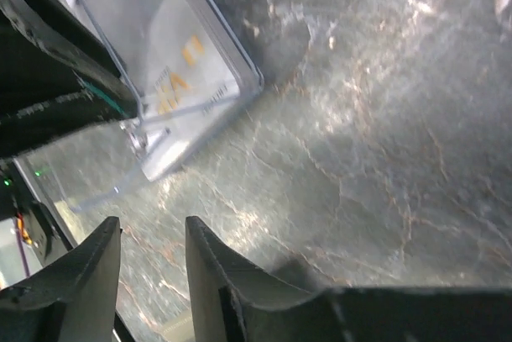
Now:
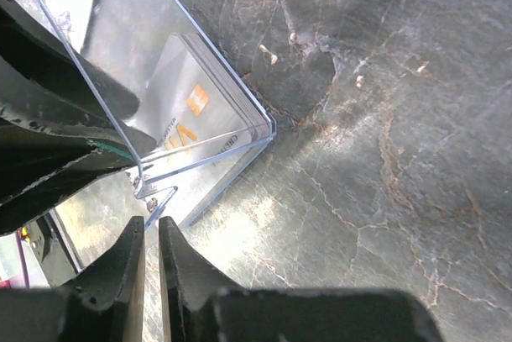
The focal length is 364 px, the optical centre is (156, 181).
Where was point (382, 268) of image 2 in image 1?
[362, 213]
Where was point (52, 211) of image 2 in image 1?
[53, 208]
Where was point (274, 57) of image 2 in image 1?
[257, 30]
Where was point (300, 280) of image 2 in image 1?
[292, 237]
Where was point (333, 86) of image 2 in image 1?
[309, 49]
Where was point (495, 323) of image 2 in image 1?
[460, 246]
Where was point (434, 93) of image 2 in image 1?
[394, 45]
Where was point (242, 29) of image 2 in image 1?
[226, 8]
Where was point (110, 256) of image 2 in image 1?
on the gripper
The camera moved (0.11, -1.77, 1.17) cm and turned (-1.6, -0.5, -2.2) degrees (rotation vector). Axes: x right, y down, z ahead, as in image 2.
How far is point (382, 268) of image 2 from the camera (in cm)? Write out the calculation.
In image 1: (362, 213)
Lens distortion: small
With the camera's turn undone = (362, 213) rotated by (1.6, 0.5, 2.2) degrees = (365, 211)
Parallax in y = 211 − 268 = -57 px
Pixels from centre = 211 − 181 = 30 px
Depth = (focal length × move down − pixels from centre × move ahead) ÷ parallax = (364 × (-1.77) − 30 × 1.17) ÷ (-57) = (-644.28 − 35.1) ÷ (-57) = -679.38 ÷ (-57) = 11.9 cm
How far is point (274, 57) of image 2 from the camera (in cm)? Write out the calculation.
In image 1: (257, 30)
Lens distortion: small
With the camera's turn undone = (257, 30) rotated by (1.6, 0.5, 2.2) degrees = (268, 22)
Parallax in y = 22 − 57 = -35 px
Pixels from centre = 22 − 181 = -159 px
Depth = (focal length × move down − pixels from centre × move ahead) ÷ parallax = (364 × (-1.77) − (-159) × 1.17) ÷ (-35) = (-644.28 − (-186.03)) ÷ (-35) = -458.25 ÷ (-35) = 13.1 cm
